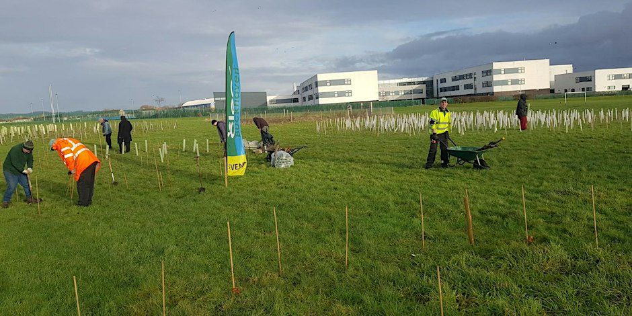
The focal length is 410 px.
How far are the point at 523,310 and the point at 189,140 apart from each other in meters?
20.3

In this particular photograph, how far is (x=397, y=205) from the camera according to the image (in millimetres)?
6965

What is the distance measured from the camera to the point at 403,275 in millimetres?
4262

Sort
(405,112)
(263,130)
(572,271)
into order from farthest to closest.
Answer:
(405,112) → (263,130) → (572,271)

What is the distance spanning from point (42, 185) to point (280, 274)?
8.89 metres

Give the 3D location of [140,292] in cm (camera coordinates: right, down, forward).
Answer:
(-177, 136, 419)

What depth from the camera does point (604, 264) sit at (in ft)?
13.5

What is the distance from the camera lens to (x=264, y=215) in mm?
6844

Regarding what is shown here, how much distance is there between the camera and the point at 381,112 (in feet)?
116

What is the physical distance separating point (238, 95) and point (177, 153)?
25.7 ft

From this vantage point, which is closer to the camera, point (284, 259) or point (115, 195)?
point (284, 259)

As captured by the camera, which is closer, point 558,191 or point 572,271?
point 572,271

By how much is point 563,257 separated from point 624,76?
257 ft

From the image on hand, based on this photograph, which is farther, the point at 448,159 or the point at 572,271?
the point at 448,159

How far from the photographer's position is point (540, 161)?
10367mm

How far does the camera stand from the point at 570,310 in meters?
3.40

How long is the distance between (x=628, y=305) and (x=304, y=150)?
12.4m

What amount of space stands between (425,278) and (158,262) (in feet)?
10.2

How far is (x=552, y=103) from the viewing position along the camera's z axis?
4059cm

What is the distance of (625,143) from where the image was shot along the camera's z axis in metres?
12.4

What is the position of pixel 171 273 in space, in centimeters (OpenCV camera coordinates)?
(-161, 129, 462)

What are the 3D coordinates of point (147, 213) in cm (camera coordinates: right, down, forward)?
(-300, 99, 737)

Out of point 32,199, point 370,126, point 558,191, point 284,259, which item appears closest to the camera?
point 284,259
